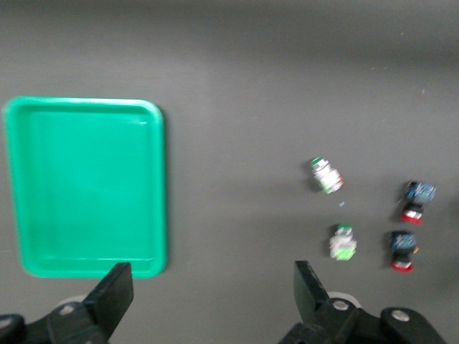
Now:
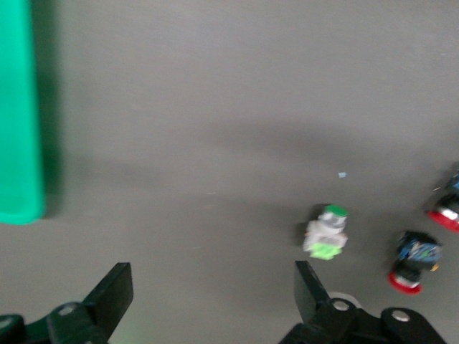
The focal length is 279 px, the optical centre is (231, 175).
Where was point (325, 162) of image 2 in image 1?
[330, 198]
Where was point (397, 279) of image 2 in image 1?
[396, 264]
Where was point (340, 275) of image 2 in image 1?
[360, 271]
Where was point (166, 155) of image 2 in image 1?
[236, 213]
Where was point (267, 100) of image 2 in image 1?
[289, 171]
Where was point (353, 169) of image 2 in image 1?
[347, 199]
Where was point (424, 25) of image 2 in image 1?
[360, 119]
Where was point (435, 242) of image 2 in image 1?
[410, 233]
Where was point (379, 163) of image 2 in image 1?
[361, 193]
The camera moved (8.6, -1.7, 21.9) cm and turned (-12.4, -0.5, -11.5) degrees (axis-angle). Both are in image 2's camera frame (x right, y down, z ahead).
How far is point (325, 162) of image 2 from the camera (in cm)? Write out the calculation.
In image 1: (330, 198)
Lens distortion: small
Without the rotation = (330, 198) rotated by (12.4, 0.5, 11.5) degrees = (332, 157)
Disparity in x = 332 - 325 = 7 px, too small to triangulate
Depth by eye: about 32.2 cm
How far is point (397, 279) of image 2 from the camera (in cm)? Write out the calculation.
In image 1: (396, 264)
Lens distortion: small
Without the rotation = (396, 264) rotated by (12.4, 0.5, 11.5) degrees = (376, 231)
Disparity in y = 231 - 279 = -48 px
Pixels from centre = 231 - 175 = 56 px
Depth = (focal length * move down - pixels from centre * move ahead) / disparity = (279 * (-1.7) - 56 * 21.9) / (-48) = (-474.3 - 1226.4) / (-48) = -1700.7 / (-48) = 35.4 cm
